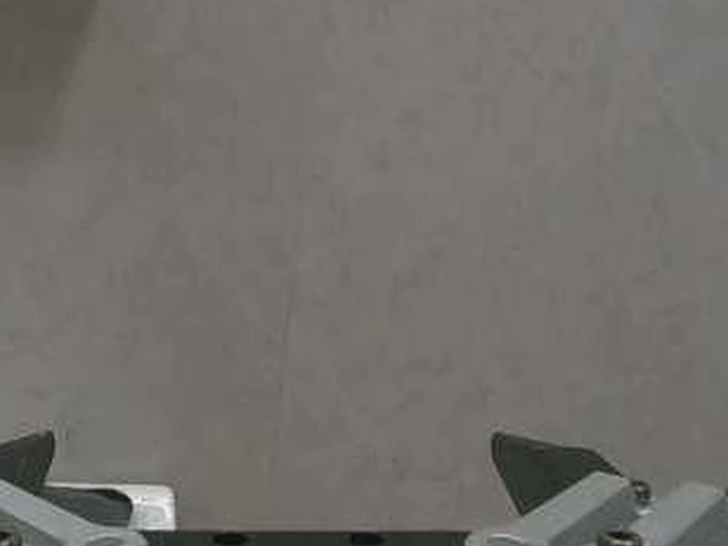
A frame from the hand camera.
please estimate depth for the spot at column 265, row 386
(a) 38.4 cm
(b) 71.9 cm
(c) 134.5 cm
b
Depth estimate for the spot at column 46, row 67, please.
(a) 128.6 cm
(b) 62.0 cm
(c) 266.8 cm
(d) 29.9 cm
b
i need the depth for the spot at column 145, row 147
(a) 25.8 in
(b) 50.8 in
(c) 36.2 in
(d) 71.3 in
a
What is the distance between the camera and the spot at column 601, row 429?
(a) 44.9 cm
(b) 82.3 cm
b
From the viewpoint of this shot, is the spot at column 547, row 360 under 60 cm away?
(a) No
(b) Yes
a
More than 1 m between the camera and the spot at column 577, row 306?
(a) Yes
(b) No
b
